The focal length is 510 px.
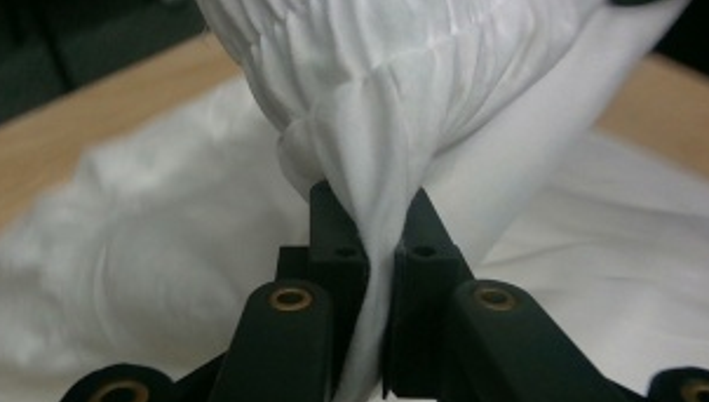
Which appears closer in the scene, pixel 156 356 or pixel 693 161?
pixel 156 356

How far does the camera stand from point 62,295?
0.814ft

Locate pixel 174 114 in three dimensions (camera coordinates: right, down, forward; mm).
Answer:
(-125, -61, 346)

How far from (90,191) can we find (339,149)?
25.3cm

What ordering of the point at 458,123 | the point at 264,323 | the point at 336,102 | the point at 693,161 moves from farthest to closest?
the point at 693,161
the point at 458,123
the point at 336,102
the point at 264,323

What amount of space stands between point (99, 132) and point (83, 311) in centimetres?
14.6

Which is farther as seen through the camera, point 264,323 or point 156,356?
point 156,356

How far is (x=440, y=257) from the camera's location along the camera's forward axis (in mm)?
79

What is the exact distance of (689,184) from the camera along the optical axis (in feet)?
1.201

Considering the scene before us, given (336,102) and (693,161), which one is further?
(693,161)

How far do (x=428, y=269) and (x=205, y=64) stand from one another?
0.369m

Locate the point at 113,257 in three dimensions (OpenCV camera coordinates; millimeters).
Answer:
(-127, 30, 260)

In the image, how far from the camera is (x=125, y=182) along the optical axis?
30.3cm

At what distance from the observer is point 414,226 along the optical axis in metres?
0.089

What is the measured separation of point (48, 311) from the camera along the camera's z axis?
0.801ft

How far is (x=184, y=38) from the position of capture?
56.96 inches

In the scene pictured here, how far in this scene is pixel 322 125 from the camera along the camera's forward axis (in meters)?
0.100

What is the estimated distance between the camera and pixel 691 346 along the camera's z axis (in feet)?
0.927

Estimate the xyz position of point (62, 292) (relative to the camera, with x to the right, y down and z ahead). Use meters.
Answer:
(-0.149, 0.047, 0.249)

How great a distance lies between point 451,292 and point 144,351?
209 millimetres

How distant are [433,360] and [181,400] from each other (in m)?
0.039

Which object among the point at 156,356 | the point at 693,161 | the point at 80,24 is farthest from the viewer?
the point at 80,24

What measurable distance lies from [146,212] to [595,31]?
0.238m
